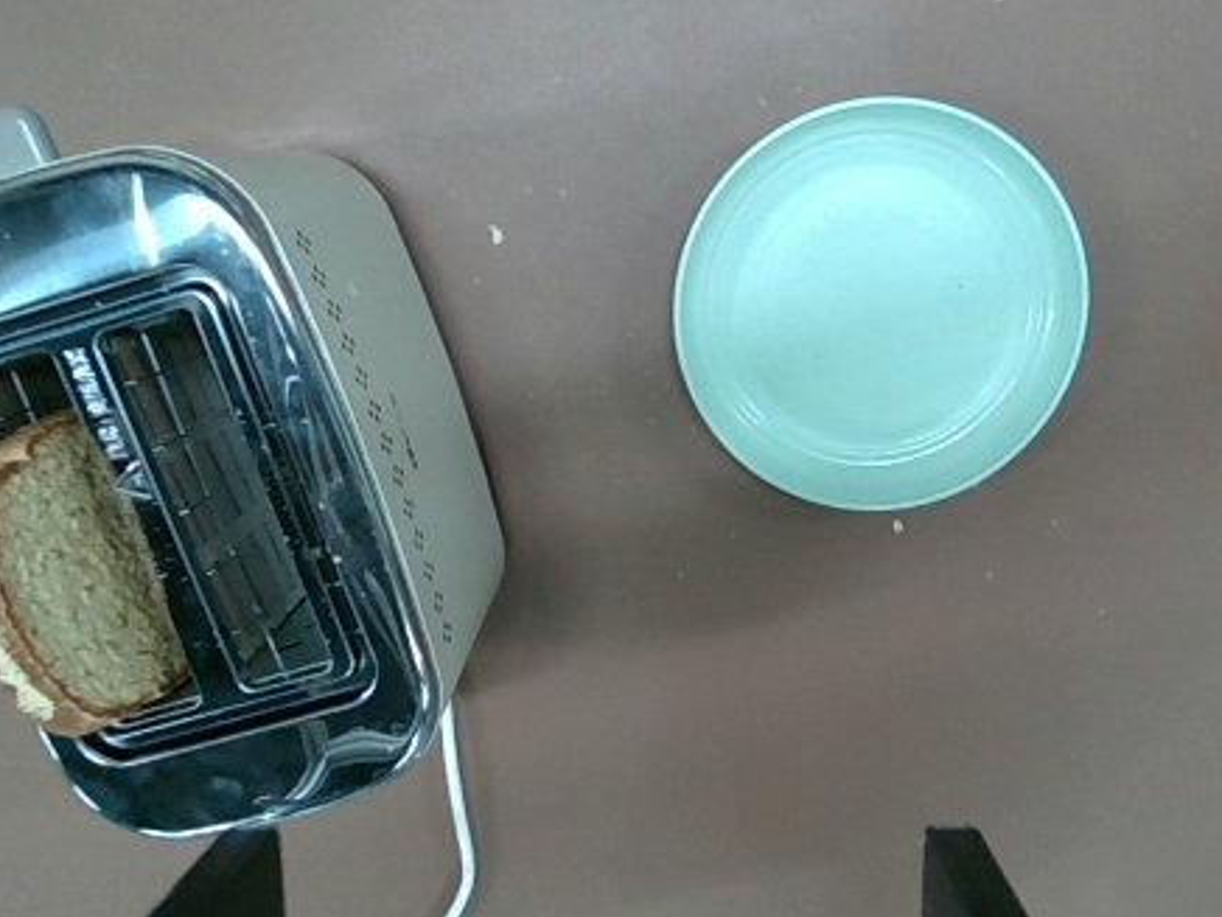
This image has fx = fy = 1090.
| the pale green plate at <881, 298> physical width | 20 centimetres |
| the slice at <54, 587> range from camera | 36 centimetres |
